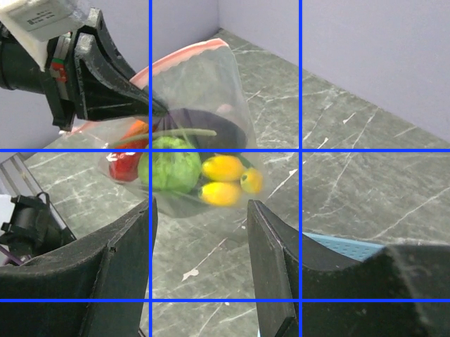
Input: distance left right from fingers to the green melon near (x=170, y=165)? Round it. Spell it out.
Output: left four centimetres
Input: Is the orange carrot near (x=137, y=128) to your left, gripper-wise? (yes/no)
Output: yes
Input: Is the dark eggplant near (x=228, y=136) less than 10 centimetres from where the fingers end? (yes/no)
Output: no
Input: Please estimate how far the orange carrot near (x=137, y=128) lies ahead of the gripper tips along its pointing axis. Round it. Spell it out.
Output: eighteen centimetres
